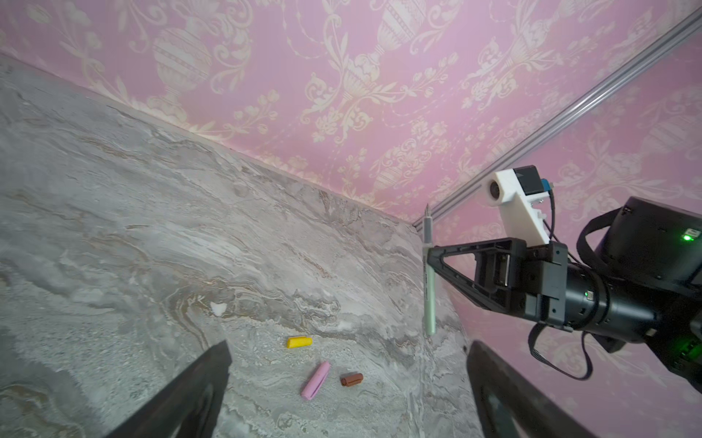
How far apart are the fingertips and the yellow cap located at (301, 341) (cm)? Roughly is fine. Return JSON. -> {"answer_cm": 32}
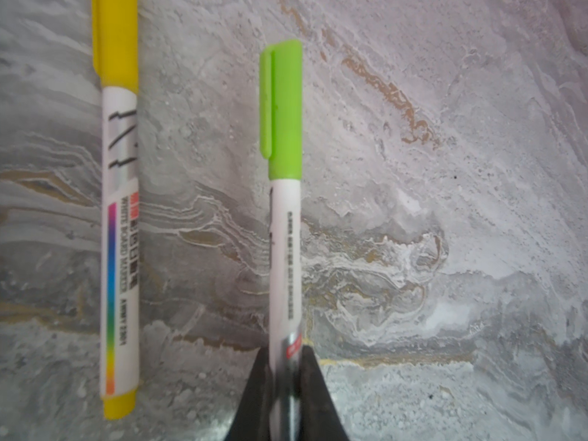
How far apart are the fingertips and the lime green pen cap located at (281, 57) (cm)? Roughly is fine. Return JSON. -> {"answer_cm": 10}
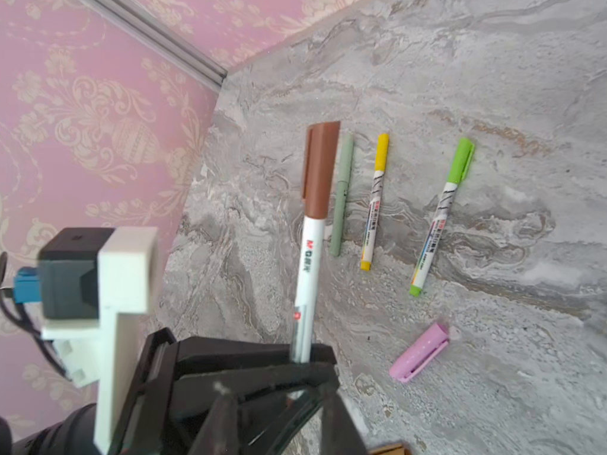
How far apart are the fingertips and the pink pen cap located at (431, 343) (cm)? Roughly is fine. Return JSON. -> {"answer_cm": 26}
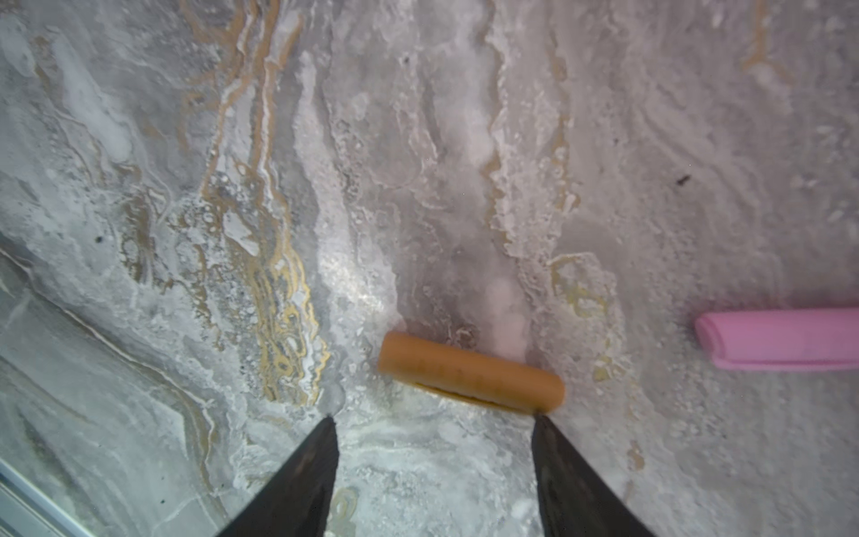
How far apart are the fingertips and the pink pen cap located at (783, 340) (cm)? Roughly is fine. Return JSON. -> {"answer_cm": 10}
